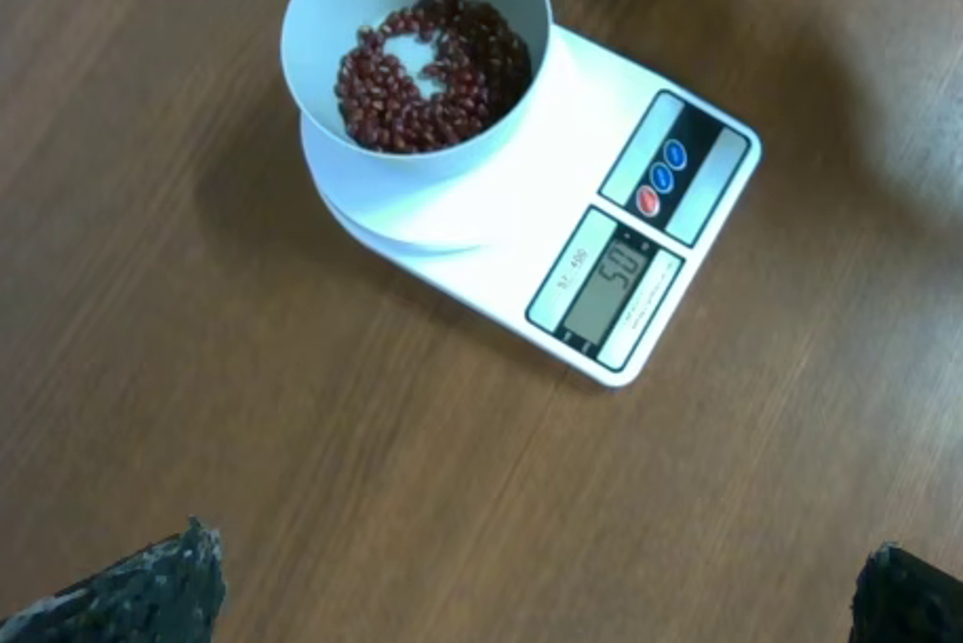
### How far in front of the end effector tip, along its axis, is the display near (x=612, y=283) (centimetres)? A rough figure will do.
about 25 cm

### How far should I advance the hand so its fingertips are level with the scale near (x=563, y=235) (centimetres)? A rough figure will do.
about 26 cm

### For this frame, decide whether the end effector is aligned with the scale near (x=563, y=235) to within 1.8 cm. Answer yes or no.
no

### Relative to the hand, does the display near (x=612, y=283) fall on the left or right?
right

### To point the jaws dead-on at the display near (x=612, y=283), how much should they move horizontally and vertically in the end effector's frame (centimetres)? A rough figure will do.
3 cm right, then 5 cm down

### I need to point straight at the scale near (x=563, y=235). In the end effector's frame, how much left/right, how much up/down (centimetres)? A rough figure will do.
1 cm right, then 3 cm down

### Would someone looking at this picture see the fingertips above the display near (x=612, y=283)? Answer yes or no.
no

